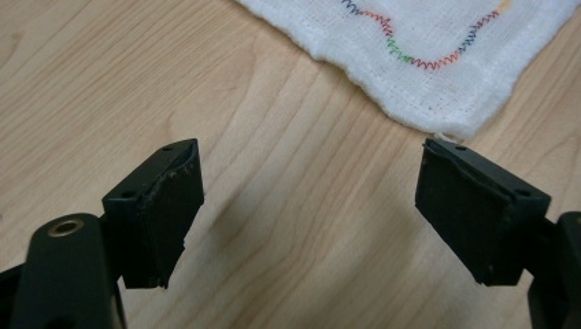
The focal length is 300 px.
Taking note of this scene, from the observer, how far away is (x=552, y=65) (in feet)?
0.416

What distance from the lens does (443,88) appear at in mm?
125

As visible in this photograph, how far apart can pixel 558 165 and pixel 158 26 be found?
18.2cm

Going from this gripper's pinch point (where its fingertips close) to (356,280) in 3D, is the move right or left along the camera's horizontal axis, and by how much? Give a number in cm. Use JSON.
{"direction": "right", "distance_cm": 1.8}

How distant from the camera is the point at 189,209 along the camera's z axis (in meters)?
0.089

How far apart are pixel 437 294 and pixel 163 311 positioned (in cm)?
9.2

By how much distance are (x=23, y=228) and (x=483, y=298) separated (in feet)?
0.546

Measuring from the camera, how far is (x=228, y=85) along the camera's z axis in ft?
0.429

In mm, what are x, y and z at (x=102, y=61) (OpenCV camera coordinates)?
(-89, -49, 139)

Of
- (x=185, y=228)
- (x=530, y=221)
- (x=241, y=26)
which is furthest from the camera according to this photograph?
(x=241, y=26)

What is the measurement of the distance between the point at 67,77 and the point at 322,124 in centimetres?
12.0

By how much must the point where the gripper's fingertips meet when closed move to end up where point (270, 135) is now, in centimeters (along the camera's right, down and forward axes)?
(-1.3, -0.7, 1.4)

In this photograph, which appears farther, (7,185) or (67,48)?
(67,48)

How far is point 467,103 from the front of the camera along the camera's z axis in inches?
4.81

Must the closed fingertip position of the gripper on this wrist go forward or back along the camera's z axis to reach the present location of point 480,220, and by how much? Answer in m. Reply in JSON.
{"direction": "back", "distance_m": 0.035}

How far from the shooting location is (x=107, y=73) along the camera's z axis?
136 mm

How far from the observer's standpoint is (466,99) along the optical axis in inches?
4.84

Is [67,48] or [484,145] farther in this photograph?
[67,48]

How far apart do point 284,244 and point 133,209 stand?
0.182ft

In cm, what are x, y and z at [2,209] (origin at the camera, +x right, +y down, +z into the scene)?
(-11.3, 1.7, 11.5)

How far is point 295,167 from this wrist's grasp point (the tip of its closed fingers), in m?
0.011

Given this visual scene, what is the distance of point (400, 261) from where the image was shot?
0.335ft

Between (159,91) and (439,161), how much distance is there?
115 millimetres

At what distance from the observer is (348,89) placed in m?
0.127

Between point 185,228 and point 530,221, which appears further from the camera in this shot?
point 185,228

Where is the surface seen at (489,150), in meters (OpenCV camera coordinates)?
(0.077, -0.006, 0.115)

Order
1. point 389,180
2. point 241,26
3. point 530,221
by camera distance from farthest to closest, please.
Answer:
point 241,26 > point 389,180 > point 530,221
